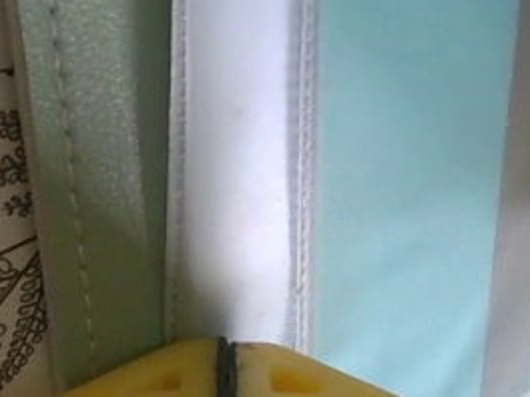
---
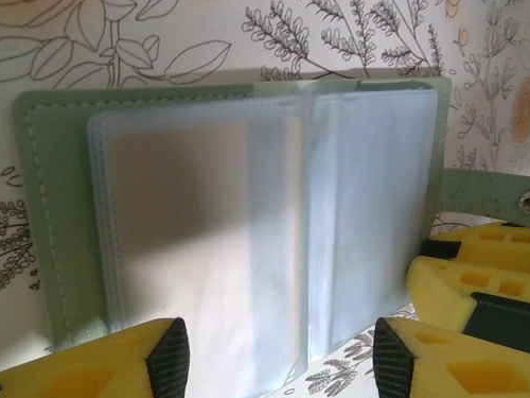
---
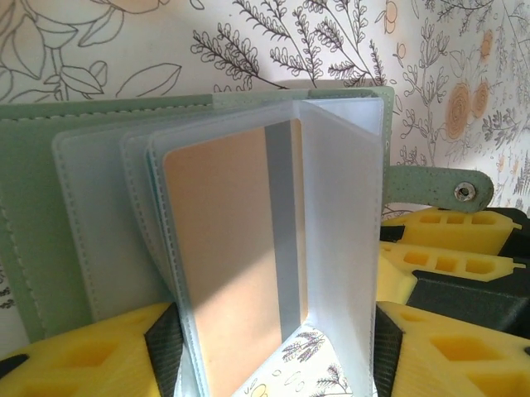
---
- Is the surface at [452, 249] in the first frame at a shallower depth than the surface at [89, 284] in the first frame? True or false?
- False.
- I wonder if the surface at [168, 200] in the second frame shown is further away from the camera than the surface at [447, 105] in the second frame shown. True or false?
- False.
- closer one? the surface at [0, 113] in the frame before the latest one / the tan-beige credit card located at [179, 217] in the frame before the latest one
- The surface at [0, 113] in the frame before the latest one.
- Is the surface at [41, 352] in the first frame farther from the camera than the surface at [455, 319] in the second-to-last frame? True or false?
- False.
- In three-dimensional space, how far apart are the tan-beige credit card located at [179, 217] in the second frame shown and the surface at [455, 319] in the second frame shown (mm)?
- 107 millimeters.
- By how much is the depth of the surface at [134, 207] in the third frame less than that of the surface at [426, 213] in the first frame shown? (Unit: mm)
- 26 millimeters.
